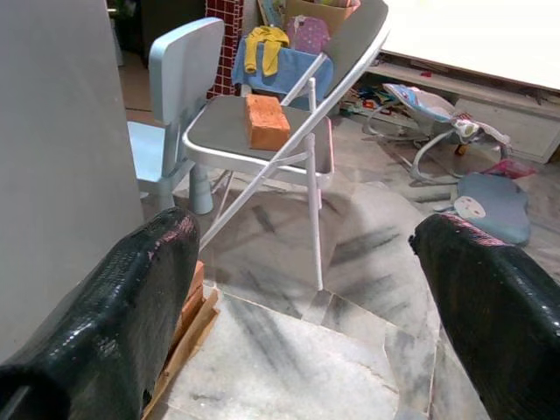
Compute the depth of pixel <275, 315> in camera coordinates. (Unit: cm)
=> 99.8
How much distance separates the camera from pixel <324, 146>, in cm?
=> 96.7
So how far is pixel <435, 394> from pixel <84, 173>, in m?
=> 0.924
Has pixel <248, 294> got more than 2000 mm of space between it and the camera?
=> No.
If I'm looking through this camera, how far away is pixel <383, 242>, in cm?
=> 130.5
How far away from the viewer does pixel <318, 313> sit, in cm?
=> 102.2
